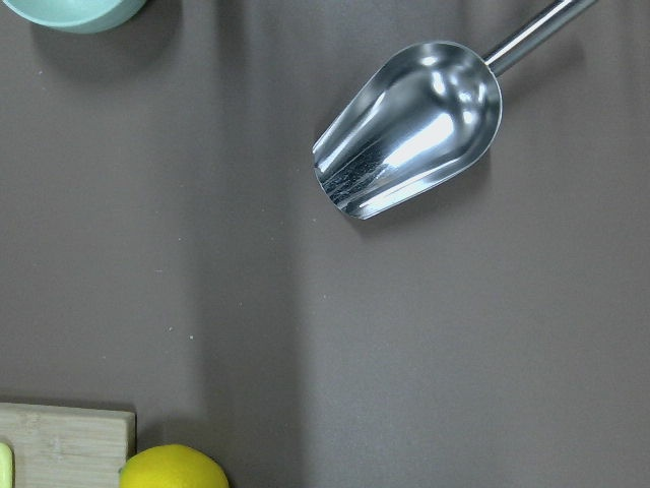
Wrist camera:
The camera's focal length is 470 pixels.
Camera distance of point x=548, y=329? 37.0 cm.
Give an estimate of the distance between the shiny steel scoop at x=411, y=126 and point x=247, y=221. 15.2 cm.
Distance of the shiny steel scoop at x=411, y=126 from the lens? 35.0 cm.
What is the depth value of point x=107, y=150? 40.0 cm.
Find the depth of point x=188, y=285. 39.6 cm.
